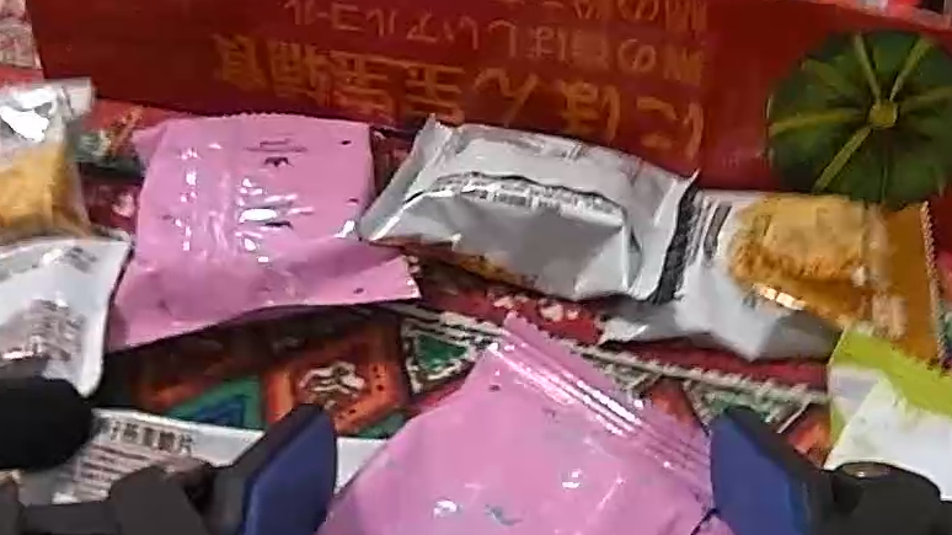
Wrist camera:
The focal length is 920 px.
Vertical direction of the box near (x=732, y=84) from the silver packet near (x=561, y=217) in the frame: up
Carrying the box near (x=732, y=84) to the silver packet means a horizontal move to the left in the frame.
